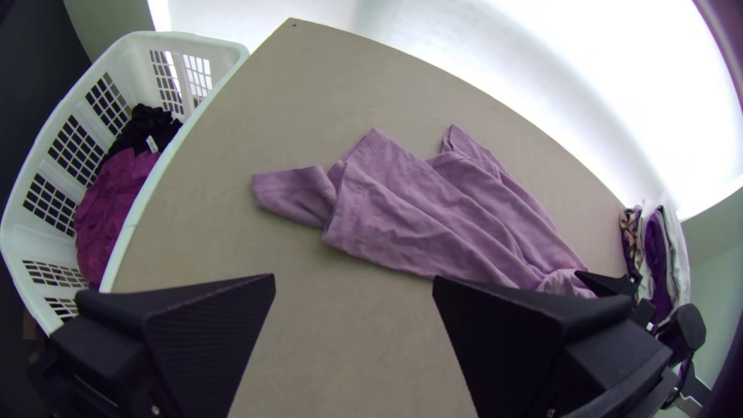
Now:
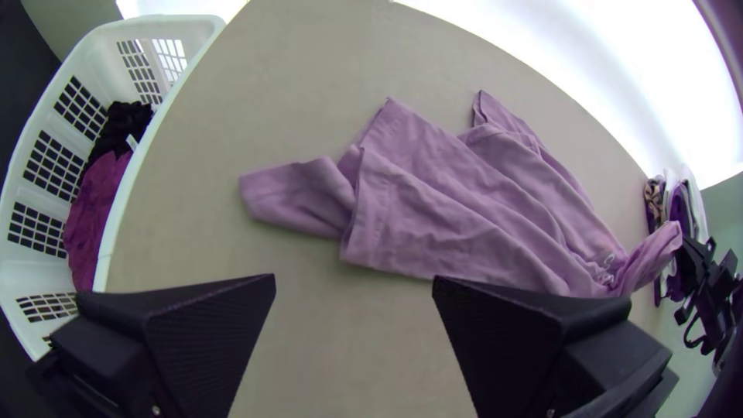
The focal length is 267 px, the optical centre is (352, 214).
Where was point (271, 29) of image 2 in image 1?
[286, 63]
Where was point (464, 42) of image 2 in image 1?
[445, 84]
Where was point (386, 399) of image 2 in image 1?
[351, 367]
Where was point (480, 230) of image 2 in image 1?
[435, 232]
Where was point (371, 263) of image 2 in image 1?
[345, 247]
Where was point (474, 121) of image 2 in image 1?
[442, 149]
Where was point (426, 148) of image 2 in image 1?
[398, 167]
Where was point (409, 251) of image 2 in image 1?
[375, 242]
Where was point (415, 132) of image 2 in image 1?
[390, 155]
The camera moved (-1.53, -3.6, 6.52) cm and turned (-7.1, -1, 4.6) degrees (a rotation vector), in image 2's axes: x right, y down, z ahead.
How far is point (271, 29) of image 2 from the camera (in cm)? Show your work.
Same point in image 1: (286, 63)
Lens distortion: too large to triangulate
Depth by eye ~ 25.4 cm
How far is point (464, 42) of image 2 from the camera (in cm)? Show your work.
Same point in image 1: (445, 84)
Lens distortion: too large to triangulate
Depth by eye ~ 30.2 cm
